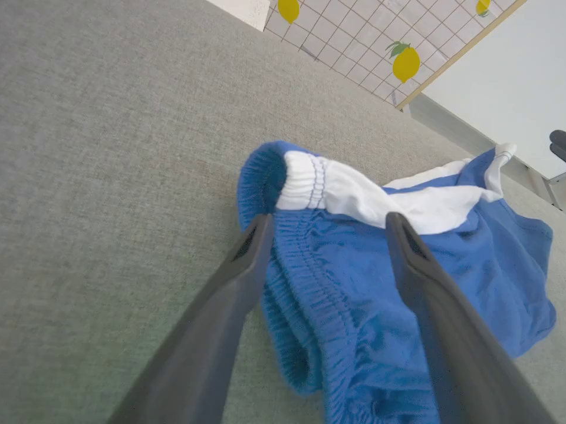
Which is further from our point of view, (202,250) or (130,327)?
(202,250)

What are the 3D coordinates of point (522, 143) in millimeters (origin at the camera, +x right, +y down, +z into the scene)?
(1070, -308, 1156)

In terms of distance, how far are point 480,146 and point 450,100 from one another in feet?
1.134

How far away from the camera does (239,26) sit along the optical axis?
22.8 cm

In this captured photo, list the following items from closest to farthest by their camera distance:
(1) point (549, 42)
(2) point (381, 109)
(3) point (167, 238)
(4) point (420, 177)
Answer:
(3) point (167, 238) → (4) point (420, 177) → (2) point (381, 109) → (1) point (549, 42)

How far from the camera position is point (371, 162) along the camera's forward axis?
228 millimetres

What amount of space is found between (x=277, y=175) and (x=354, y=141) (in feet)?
0.361

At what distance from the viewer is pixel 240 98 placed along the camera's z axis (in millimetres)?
191

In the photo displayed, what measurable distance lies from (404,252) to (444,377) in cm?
4.0

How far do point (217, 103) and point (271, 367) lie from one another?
149mm

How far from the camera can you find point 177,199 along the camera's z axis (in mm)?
145

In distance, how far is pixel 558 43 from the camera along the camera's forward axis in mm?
768

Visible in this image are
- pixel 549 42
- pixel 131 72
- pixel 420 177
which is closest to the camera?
pixel 131 72

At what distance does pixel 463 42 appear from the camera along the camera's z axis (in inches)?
25.92

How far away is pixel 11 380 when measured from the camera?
0.325 feet

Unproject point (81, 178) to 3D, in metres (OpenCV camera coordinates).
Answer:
(-0.086, -0.014, 0.131)

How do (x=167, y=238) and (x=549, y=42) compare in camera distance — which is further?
(x=549, y=42)

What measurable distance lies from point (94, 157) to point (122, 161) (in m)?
0.011

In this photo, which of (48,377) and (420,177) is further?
(420,177)

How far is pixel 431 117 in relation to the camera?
1.102 meters

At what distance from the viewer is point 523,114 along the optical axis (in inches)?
40.37

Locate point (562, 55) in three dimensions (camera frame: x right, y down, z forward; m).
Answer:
(0.907, -0.512, 0.797)

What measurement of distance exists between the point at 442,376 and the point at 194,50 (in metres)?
0.217
